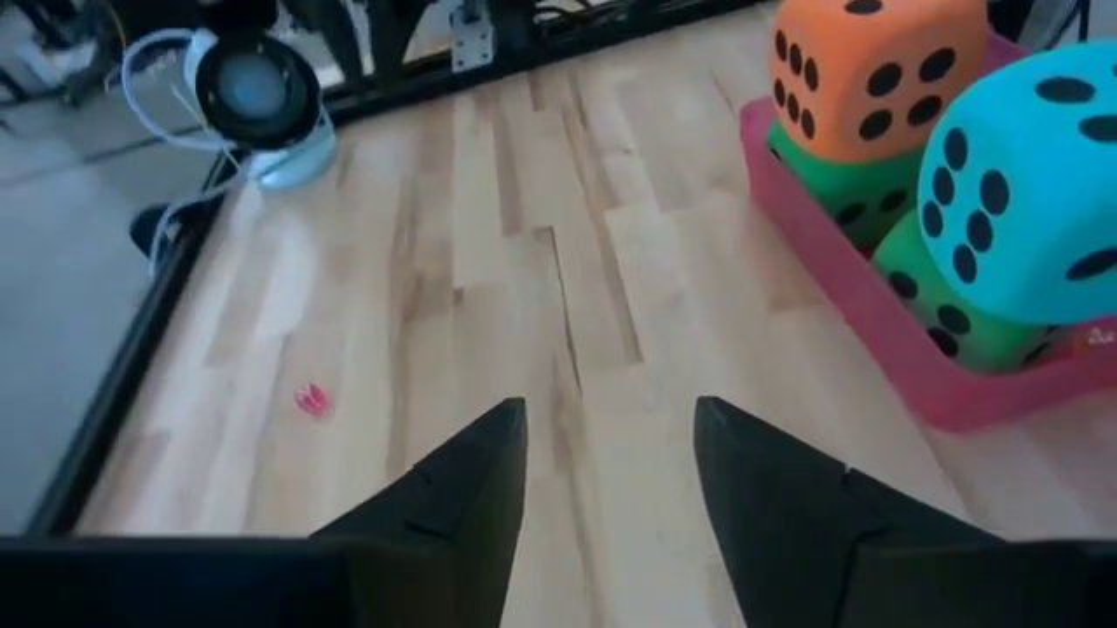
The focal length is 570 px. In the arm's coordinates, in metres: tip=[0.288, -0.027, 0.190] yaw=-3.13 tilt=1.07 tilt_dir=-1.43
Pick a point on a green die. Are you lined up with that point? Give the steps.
Green die: pixel (959, 300)
Spot straight below the gripper: below the image
Offset right in the image: about 0.148 m
Offset up in the image: about 0.119 m
Image right, in the arm's axes = (cos(yaw), sin(yaw)) = (cos(-3.13), sin(-3.13)) = (-1.000, -0.012)
Image up, in the arm's axes = (-sin(yaw), cos(yaw)) = (0.012, -1.000)
Move = offset right * image right + offset up * image up = 0.148 * (-1.000, -0.012) + 0.119 * (0.012, -1.000) = (-0.147, -0.121) m
Goal = tip + move = (0.288, -0.027) + (-0.147, -0.121) = (0.141, -0.148) m
Distance to move = sqrt((-0.147)^2 + (-0.121)^2) = 0.190 m
Lined up (within 0.02 m)? 0.190 >= 0.02, so no
